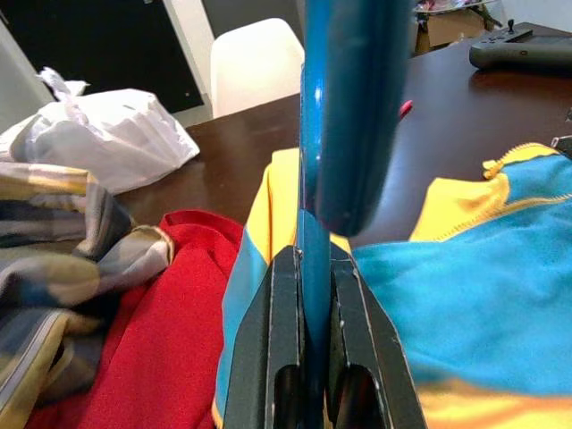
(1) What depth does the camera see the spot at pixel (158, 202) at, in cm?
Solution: 51.3
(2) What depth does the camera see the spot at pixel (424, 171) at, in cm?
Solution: 40.2
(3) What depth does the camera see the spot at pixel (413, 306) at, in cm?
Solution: 23.8
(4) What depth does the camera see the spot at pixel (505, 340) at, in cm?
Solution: 21.1
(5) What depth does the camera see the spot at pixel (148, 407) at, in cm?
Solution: 24.0
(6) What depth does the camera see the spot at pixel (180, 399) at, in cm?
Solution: 24.8
